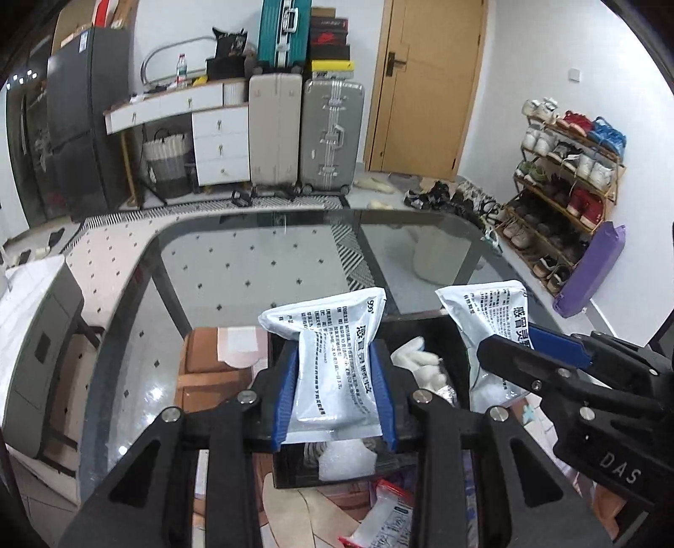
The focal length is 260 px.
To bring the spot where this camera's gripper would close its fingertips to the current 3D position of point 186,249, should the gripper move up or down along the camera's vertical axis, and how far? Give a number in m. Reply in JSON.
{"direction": "up", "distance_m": 0.089}

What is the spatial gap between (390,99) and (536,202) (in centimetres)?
130.3

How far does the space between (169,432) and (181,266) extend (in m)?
0.388

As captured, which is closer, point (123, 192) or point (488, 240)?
point (488, 240)

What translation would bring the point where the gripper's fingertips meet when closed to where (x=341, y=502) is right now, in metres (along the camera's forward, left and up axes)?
(0.019, -0.005, -0.142)

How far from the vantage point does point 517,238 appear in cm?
136.1

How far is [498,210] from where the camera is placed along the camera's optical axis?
1.515 m

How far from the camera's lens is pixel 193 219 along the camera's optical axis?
445 mm

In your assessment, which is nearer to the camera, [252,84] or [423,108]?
[252,84]

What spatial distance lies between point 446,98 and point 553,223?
1347 mm

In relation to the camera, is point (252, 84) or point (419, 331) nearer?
point (419, 331)

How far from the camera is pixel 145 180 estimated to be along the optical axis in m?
1.447

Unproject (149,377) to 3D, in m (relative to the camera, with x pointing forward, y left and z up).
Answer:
(0.218, 0.206, -0.107)

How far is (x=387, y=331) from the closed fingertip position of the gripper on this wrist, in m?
0.091

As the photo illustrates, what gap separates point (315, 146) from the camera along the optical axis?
136.9 cm

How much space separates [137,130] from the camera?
4.070 ft

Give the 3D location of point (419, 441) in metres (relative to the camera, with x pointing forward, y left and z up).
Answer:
(0.063, -0.025, -0.048)

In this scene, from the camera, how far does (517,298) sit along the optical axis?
0.126 meters

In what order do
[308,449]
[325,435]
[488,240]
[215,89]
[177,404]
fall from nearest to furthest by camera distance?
[325,435] → [308,449] → [177,404] → [488,240] → [215,89]

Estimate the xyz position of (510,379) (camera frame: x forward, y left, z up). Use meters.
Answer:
(0.092, -0.080, -0.045)

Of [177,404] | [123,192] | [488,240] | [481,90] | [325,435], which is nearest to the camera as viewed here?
[325,435]

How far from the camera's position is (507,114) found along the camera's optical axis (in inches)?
54.64

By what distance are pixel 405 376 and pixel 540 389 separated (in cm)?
6.3

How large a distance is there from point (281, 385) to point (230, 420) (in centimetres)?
2.5

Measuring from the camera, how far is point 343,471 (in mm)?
118

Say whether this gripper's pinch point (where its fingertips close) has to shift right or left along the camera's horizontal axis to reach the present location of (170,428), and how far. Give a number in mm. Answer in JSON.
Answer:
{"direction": "left", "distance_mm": 49}

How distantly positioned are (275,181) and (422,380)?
154.5cm
